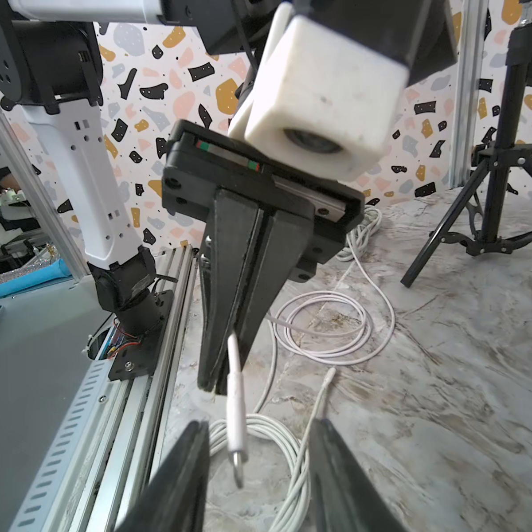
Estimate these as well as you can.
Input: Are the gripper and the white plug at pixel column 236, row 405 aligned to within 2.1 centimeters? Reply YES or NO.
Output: YES
